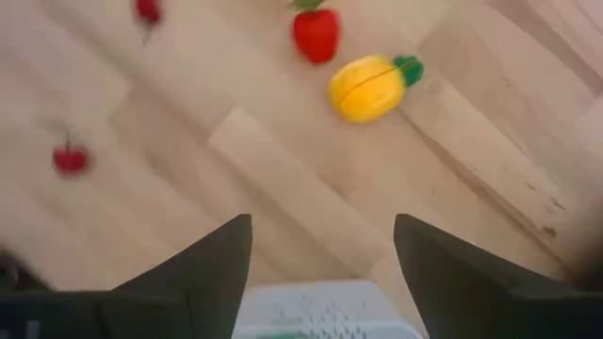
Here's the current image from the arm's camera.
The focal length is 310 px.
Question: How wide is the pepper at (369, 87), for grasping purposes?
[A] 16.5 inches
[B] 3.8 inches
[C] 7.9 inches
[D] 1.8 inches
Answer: D

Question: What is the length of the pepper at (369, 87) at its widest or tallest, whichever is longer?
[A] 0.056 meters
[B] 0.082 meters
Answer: B

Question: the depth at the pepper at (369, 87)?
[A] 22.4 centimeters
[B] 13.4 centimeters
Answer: A

